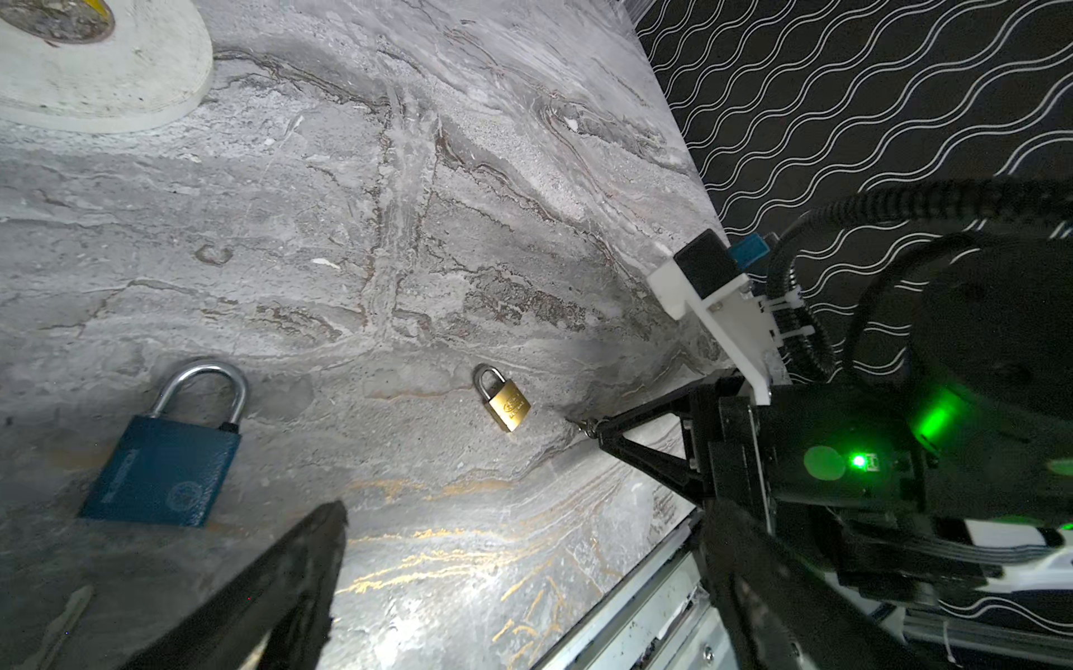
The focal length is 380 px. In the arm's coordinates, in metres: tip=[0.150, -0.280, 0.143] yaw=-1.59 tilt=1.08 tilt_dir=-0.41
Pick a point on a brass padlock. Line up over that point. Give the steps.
Brass padlock: at (508, 406)
Where the gripper would land: (370, 530)
Gap right in the picture ~ 0.074 m
Gap up in the picture ~ 0.067 m
Picture right, in the arm's axes = (cos(yaw), sin(yaw)) = (cos(-1.59), sin(-1.59)) = (-0.019, -1.000)
Picture up, in the arm's axes = (-sin(yaw), cos(yaw)) = (1.000, -0.019)
Move = gap right * picture right + gap up * picture up = 0.074 * (-0.019, -1.000) + 0.067 * (1.000, -0.019) = (0.066, -0.075) m
New position = tip + move = (0.150, -0.280) + (0.066, -0.075) = (0.216, -0.355) m
Length of the move = sqrt(0.066**2 + (-0.075)**2) = 0.100 m
Lined up before moving (within 0.02 m)? 0.100 >= 0.02, so no
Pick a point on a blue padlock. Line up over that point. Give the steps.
Blue padlock: at (165, 470)
Where the gripper would land: (370, 530)
Gap right in the picture ~ -0.084 m
Gap up in the picture ~ 0.019 m
Picture right, in the arm's axes = (cos(yaw), sin(yaw)) = (cos(-1.59), sin(-1.59)) = (-0.019, -1.000)
Picture up, in the arm's axes = (-sin(yaw), cos(yaw)) = (1.000, -0.019)
Move = gap right * picture right + gap up * picture up = -0.084 * (-0.019, -1.000) + 0.019 * (1.000, -0.019) = (0.021, 0.084) m
New position = tip + move = (0.150, -0.280) + (0.021, 0.084) = (0.171, -0.196) m
Length of the move = sqrt(0.021**2 + 0.084**2) = 0.087 m
Lined up before moving (within 0.02 m)? 0.087 >= 0.02, so no
